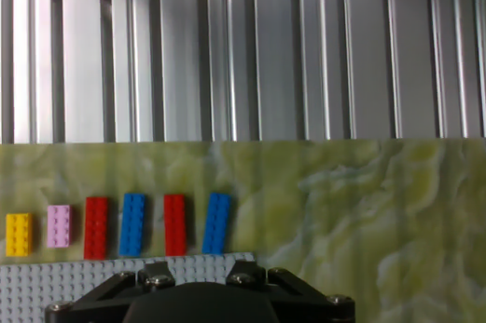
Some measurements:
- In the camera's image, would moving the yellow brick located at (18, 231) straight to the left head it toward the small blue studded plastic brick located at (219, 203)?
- No
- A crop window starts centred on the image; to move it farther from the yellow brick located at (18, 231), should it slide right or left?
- Right
